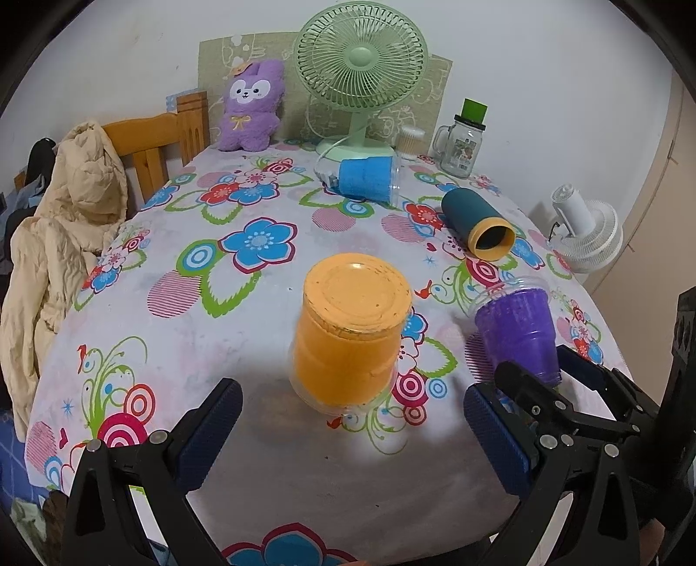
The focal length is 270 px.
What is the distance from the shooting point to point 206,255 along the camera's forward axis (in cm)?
24.4

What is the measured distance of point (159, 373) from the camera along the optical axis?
15.7 cm

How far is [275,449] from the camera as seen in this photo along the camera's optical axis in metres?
0.142

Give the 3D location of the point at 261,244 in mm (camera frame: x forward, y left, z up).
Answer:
(266, 93, 63)

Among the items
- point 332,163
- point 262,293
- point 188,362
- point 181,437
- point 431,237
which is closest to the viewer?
point 181,437

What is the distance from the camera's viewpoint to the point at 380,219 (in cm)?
32.9

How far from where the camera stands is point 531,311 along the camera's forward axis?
0.513ft

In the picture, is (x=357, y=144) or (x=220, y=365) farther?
(x=357, y=144)

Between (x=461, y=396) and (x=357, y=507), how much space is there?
0.362ft

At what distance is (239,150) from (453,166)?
471mm

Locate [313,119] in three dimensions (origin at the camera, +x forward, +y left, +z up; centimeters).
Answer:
(52.6, 8.7, 44.2)

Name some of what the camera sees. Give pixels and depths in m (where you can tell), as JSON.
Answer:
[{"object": "beige coat", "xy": [61, 227]}, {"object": "floral tablecloth", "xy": [218, 305], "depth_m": 0.207}, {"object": "blue cup", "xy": [368, 179], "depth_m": 0.321}, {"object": "orange cup", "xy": [350, 335], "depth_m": 0.114}, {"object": "green fan", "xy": [361, 79], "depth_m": 0.311}]

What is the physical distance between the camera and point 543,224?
0.768 metres

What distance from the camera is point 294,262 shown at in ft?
0.833

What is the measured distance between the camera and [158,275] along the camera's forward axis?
21.9 cm

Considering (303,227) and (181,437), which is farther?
(303,227)

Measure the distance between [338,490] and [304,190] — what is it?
363 millimetres

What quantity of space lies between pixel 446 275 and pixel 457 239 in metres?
0.090
